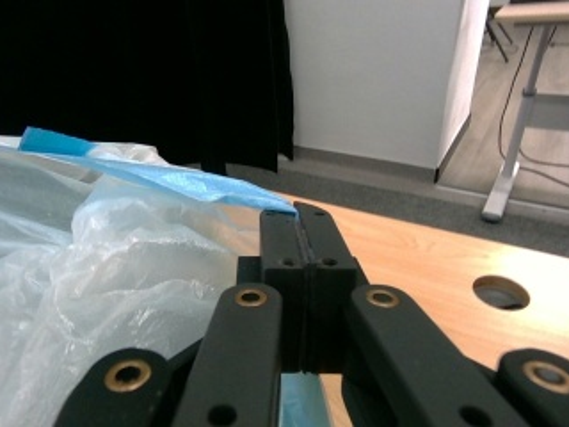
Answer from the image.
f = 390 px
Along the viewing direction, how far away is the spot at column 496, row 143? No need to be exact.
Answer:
Approximately 210 cm.
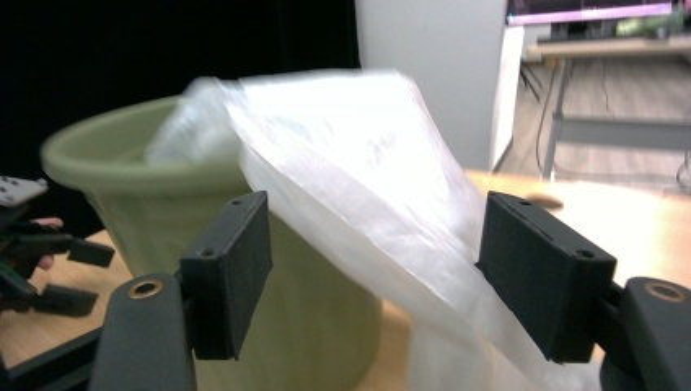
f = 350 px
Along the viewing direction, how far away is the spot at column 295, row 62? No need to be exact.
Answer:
Approximately 163 cm.
